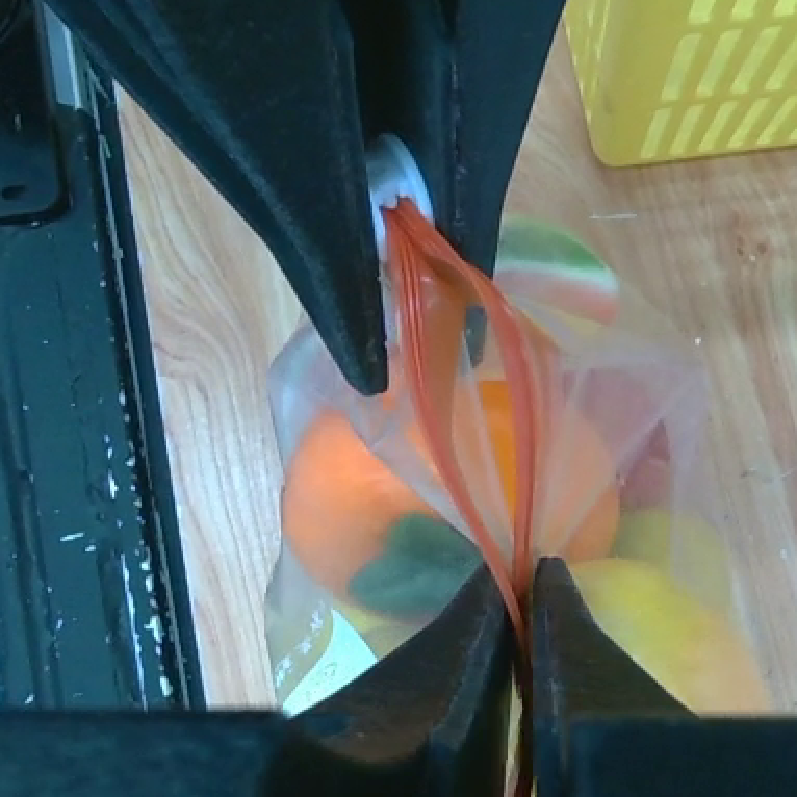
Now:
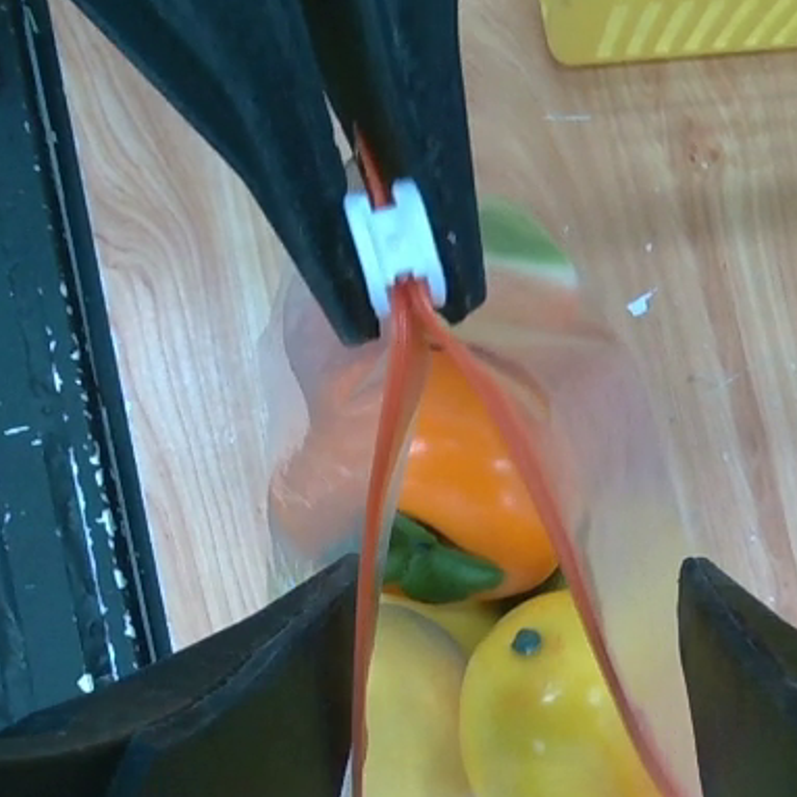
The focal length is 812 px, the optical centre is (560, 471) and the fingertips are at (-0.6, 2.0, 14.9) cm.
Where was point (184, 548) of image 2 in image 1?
[229, 654]
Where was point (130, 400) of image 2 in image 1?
[181, 505]
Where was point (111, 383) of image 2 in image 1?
[164, 488]
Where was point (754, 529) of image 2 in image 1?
out of view
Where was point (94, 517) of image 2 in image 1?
[143, 623]
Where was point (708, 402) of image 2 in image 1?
[763, 497]
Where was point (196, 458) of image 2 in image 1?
[244, 563]
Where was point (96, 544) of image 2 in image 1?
[144, 650]
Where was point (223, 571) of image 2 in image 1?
[268, 678]
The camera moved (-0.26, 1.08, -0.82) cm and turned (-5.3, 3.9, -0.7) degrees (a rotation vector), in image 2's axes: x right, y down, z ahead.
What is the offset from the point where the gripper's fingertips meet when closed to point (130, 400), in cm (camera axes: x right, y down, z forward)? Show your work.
In image 1: (181, 505)
Lens distortion: small
Corrected for the turn = (181, 505) rotated by (5.3, -3.9, 0.7) degrees = (111, 425)
Disparity in y = 425 - 400 = 25 px
Pixels from centre = 425 - 471 = -46 px
Depth = (focal length * move down - pixels from centre * move ahead) / disparity = (812 * 1.08 - (-46) * (-0.82)) / 25 = (876.96 - 37.72) / 25 = 839.24 / 25 = 33.6 cm
Right of the camera ≈ -18.0 cm
Down from the camera ≈ -3.0 cm
Offset = (right, down, depth) - fingertips = (-18.0, -3.0, 33.6) - (-0.6, 2.0, 14.9) = (-17.4, -5.0, 18.7) cm
Between the fingers? no
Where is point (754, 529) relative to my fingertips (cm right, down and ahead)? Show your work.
In image 1: out of view, so can't triangulate
Estimated depth ≈ 37.5 cm
Right of the camera = (x - centre x) * depth / focal length = (754 - 560) * 37.5 / 812 = 9.0 cm
Down from the camera = (y - centre y) * depth / focal length = (529 - 471) * 37.5 / 812 = 2.7 cm
Offset = (right, down, depth) - fingertips = (9.0, 2.7, 37.5) - (-0.6, 2.0, 14.9) = (9.6, 0.7, 22.6) cm
Between the fingers? no
